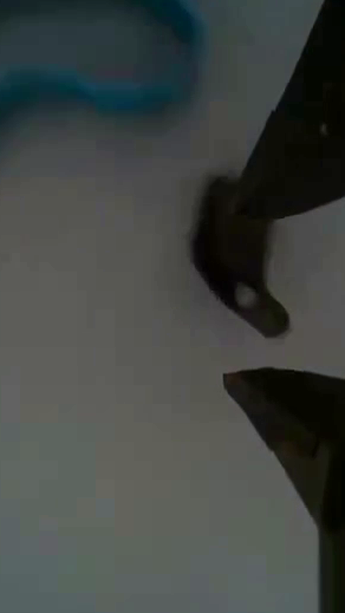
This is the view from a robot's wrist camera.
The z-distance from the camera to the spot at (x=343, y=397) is 7.5 cm.
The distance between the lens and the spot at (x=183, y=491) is 14.8 cm.
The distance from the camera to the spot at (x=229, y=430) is 14.7 cm.
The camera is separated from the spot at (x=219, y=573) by 15.4 cm.
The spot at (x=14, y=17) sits 12.2 cm from the camera.
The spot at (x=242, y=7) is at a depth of 13.0 cm.
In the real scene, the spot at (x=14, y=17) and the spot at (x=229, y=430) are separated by 15.7 cm, point to point.
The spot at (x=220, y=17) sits 13.0 cm from the camera.
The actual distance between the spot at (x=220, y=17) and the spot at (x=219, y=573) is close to 21.0 cm.
